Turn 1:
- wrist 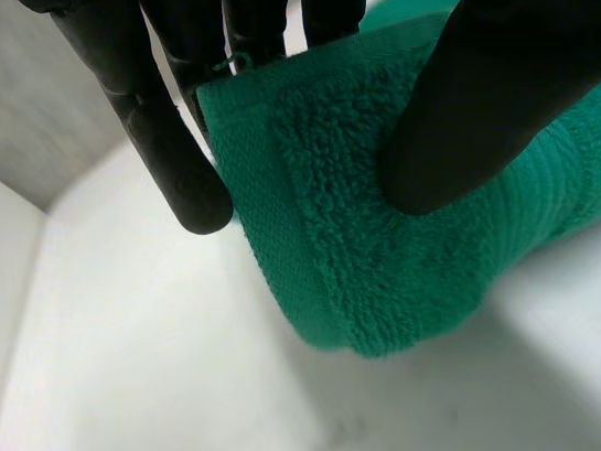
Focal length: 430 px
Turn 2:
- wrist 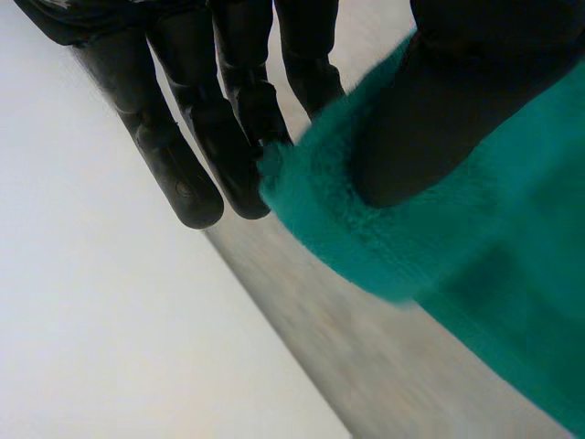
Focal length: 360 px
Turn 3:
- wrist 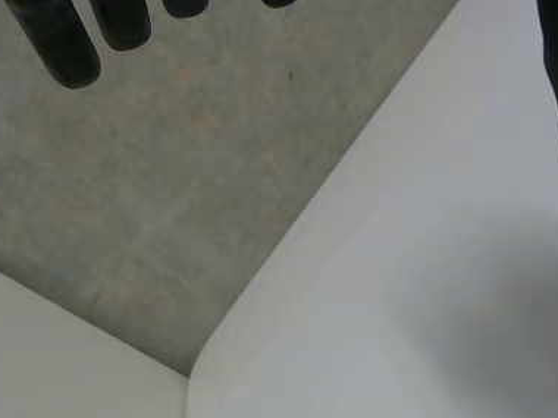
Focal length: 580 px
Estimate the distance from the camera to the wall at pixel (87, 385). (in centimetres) 56.2
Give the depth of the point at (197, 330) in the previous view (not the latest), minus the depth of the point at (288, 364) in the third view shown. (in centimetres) 17.6
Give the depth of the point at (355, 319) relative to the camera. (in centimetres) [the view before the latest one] 58.2
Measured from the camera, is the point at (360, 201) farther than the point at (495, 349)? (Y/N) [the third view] Y.
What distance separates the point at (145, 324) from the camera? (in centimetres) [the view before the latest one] 65.5
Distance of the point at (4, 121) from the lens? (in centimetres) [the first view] 59.5
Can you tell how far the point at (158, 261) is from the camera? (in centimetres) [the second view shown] 68.7
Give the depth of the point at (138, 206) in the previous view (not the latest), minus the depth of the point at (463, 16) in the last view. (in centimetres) 15.5
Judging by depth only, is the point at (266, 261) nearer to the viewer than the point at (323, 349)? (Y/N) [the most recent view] N.
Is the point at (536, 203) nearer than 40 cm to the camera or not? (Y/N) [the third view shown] Y.
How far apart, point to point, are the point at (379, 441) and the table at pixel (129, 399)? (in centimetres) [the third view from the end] 18.1
